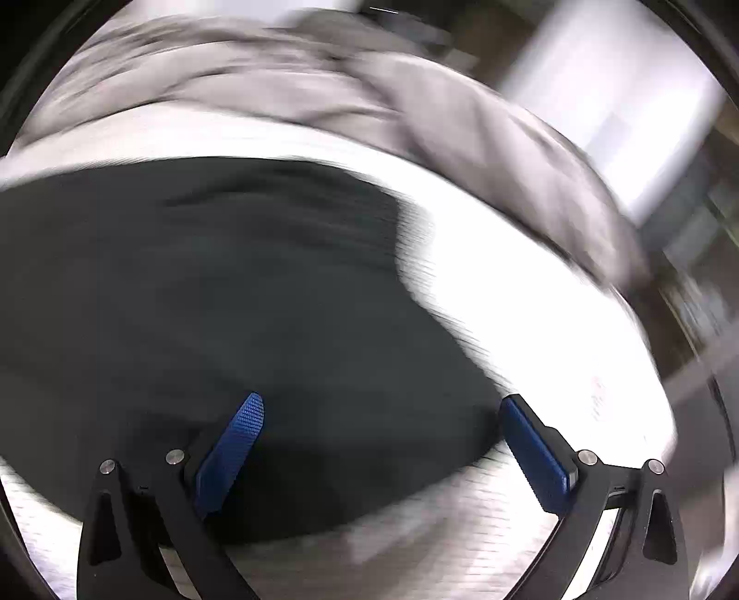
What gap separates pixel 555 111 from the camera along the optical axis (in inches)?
64.52

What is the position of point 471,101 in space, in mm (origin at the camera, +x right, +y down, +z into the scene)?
(178, -418, 415)

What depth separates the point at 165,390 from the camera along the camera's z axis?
0.307 feet

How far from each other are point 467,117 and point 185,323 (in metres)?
0.563

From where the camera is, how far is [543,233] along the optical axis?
19.07 inches

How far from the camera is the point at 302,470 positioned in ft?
0.308

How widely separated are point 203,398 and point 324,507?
66 mm

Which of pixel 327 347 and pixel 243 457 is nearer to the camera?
pixel 243 457

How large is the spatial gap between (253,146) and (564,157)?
22.56 inches

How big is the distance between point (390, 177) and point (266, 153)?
0.192m

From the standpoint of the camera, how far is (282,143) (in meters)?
0.358

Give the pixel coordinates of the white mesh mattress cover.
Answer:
[531,323]

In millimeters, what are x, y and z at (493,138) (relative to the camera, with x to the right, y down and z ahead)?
(213, -333, 425)

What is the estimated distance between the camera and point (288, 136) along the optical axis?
38.3cm

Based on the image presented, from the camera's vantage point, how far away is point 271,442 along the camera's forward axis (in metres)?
0.097

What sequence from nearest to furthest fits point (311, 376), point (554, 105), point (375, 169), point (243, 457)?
point (243, 457) < point (311, 376) < point (375, 169) < point (554, 105)

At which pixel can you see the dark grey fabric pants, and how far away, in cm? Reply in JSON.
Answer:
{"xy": [222, 296], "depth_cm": 13.0}

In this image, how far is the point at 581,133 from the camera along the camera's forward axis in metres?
1.619

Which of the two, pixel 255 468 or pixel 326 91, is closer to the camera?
pixel 255 468

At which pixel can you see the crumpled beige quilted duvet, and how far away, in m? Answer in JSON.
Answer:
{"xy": [324, 93], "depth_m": 0.435}
